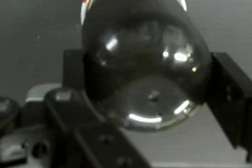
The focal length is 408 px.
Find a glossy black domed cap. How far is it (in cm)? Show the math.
Location: (146, 55)
Opposite edges: (84, 61), (209, 52)
Span in pixels = sqrt((209 - 84)**2 + (61 - 52)**2) = 125 px
Real span ~ 4.8 cm
Distance = focal length * real span / span in pixels = 408 * 4.8 / 125 = 15.7 cm
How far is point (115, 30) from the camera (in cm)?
15.3
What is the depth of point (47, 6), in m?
0.35
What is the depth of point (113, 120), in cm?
15.6
